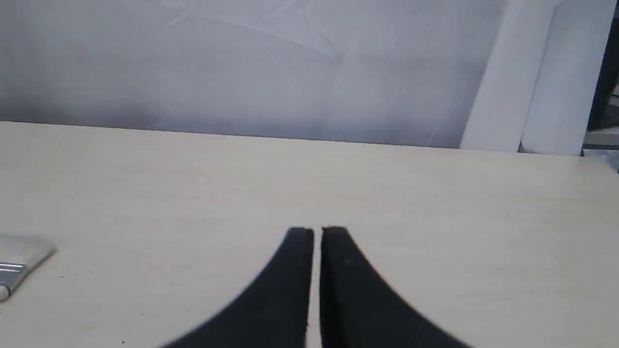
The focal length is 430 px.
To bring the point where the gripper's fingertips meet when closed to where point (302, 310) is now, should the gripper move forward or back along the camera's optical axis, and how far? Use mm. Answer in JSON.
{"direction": "back", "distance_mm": 43}

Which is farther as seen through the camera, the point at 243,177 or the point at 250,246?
the point at 243,177

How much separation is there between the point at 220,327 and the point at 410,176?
1.886ft

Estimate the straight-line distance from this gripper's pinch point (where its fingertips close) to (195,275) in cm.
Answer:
31.0

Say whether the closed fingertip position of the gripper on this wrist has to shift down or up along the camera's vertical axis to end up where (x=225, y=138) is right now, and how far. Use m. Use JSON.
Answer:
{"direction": "up", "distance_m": 0.066}

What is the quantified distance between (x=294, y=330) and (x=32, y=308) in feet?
1.214

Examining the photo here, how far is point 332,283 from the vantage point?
8.8cm

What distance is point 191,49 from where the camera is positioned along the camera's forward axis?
68.2cm

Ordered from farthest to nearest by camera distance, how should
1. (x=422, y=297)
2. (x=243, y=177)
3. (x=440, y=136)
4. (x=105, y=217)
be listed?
(x=440, y=136) > (x=243, y=177) > (x=105, y=217) > (x=422, y=297)

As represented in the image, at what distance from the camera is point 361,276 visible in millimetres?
88

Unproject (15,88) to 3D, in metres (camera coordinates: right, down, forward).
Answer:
(-0.472, -0.121, 0.697)

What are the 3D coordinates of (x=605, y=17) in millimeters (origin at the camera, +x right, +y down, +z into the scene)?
(426, -211, 624)

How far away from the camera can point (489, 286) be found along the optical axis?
1.372 feet

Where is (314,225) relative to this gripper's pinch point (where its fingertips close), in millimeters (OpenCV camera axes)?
(3, 43, 367)

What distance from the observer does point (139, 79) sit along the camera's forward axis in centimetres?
69.9

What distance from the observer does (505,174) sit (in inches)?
25.68

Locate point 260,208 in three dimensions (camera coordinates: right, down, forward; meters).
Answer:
(-0.059, 0.053, 0.512)

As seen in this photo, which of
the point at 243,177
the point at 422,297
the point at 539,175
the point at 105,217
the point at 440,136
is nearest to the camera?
the point at 422,297

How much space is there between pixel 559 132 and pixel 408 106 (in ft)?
0.806

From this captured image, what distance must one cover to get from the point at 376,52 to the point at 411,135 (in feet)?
0.526

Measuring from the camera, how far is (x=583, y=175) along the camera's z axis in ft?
2.204

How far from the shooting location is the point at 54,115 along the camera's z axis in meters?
0.720

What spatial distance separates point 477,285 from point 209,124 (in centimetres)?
49.7

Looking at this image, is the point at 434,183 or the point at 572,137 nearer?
the point at 434,183

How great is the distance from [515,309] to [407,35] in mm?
444

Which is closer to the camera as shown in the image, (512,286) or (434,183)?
(512,286)

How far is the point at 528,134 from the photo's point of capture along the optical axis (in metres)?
0.720
